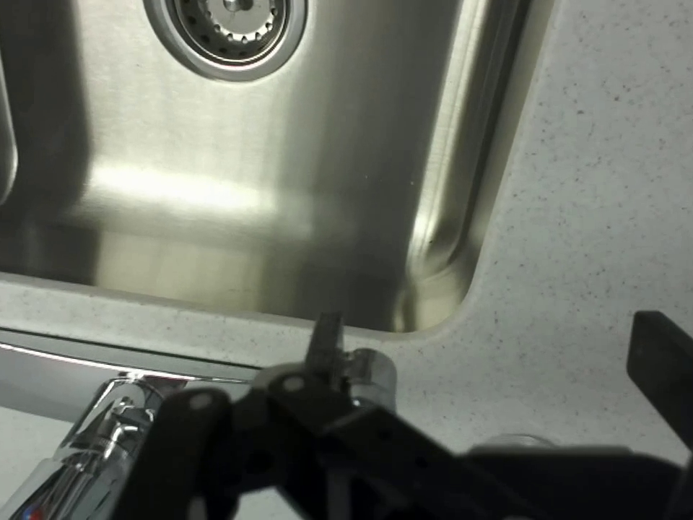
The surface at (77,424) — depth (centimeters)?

31 centimeters

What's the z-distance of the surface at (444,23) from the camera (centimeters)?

37 centimeters

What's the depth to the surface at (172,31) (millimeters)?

408 millimeters

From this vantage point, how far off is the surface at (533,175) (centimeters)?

27 centimeters

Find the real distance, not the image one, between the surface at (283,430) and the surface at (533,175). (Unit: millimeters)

206 millimeters

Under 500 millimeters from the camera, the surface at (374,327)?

Yes

